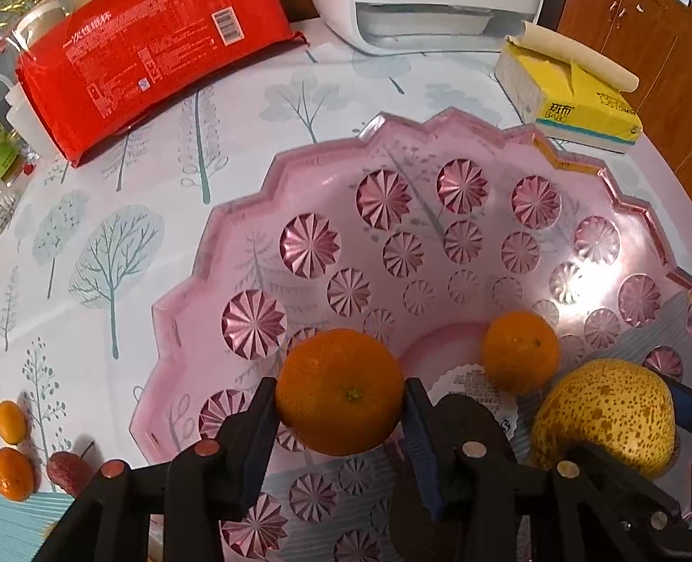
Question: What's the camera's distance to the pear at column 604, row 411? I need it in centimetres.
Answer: I'd estimate 8.1 centimetres.

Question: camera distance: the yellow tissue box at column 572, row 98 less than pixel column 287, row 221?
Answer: No

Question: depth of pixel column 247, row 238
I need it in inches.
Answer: Depth: 5.1 inches.

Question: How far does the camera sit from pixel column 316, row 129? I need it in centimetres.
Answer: It's roughly 24.1 centimetres from the lens.

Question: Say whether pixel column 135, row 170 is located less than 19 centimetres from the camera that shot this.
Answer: No

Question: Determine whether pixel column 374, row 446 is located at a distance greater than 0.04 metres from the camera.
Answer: Yes

